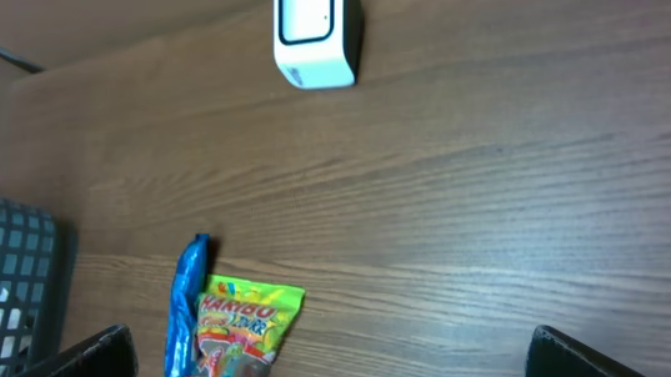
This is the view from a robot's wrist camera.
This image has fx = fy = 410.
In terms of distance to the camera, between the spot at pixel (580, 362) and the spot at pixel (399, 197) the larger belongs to the spot at pixel (399, 197).
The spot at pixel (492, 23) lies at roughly 0.436 m from the camera.
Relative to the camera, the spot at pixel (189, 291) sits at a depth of 0.472 m.
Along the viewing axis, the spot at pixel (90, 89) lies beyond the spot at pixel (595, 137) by 0.384 m.
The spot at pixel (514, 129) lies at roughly 0.397 m from the camera.
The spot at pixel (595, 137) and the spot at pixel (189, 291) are 0.451 m apart.
